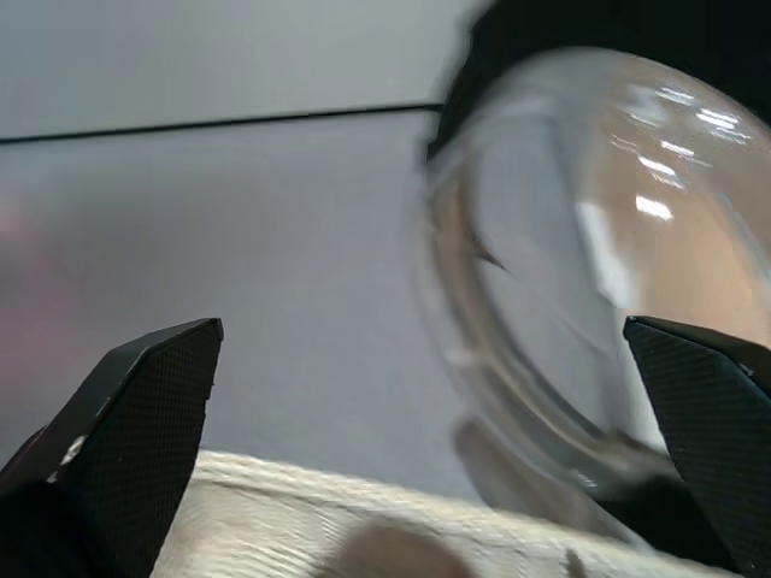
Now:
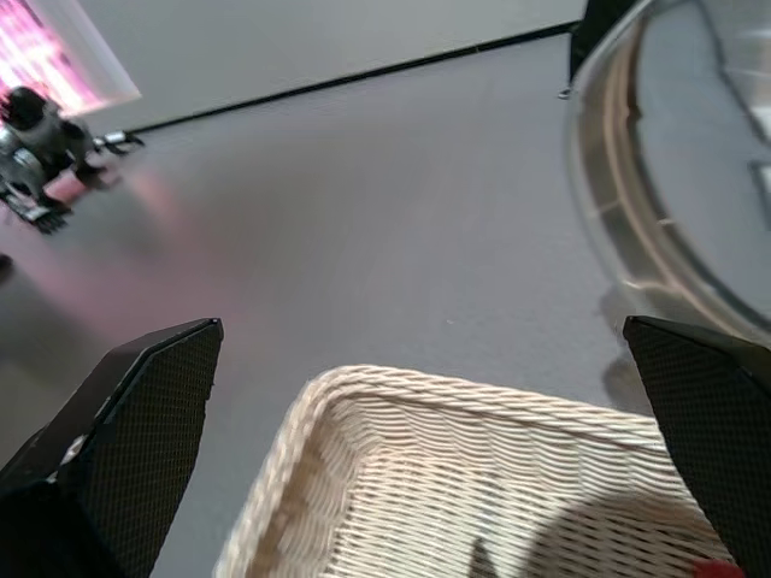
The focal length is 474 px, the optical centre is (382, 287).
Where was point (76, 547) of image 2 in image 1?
on the gripper
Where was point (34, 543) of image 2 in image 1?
on the gripper
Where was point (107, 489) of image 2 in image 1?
on the gripper
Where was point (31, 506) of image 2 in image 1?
on the gripper
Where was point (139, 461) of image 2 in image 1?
on the gripper
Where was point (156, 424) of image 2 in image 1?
on the gripper
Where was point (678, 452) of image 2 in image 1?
on the gripper
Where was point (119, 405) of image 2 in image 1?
on the gripper
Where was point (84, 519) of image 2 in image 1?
on the gripper
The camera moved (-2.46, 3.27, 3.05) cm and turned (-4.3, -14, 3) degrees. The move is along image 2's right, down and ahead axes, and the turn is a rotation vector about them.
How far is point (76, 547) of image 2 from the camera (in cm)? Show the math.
Match in image 1: it moves with the camera, so can't triangulate
Estimated depth ≈ 5.8 cm
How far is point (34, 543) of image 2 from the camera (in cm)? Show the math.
Match in image 1: it moves with the camera, so can't triangulate
Estimated depth ≈ 5.6 cm
